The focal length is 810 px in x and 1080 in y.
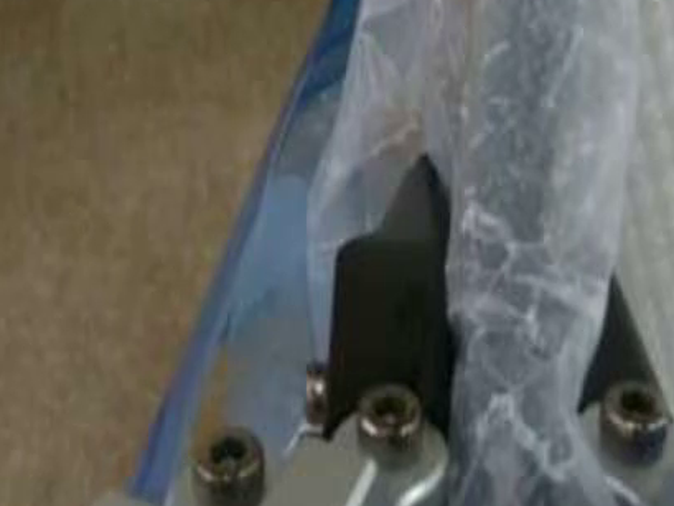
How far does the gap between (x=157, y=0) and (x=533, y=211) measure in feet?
1.82

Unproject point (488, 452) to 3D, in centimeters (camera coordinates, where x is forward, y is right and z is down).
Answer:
(9.6, 1.8, 1.8)

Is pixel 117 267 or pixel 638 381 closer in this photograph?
pixel 638 381

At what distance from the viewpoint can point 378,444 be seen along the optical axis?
96 millimetres

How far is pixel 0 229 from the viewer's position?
0.50 metres

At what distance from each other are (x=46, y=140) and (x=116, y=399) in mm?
157

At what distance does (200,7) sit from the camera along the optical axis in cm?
62.0

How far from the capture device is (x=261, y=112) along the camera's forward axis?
22.65 inches

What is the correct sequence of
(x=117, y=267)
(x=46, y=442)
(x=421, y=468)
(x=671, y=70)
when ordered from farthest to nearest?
(x=117, y=267) > (x=46, y=442) > (x=671, y=70) > (x=421, y=468)

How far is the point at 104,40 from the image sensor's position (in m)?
0.59

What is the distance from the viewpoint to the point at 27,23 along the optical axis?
584 mm

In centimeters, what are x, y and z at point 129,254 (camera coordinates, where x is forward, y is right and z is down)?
(50.2, -12.6, 0.0)

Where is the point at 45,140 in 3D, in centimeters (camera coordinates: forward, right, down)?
(53.5, -18.9, -5.6)

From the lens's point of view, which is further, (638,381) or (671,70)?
(671,70)

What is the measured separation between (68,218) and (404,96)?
1.343 feet

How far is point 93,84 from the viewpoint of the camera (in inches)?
22.26

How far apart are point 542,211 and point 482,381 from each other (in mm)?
20

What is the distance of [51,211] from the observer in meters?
0.51

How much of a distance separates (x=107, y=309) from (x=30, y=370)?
50 millimetres

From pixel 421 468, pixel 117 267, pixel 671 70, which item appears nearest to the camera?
pixel 421 468

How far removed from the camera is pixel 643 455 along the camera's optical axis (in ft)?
0.31

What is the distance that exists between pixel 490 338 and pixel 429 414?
1.1 centimetres
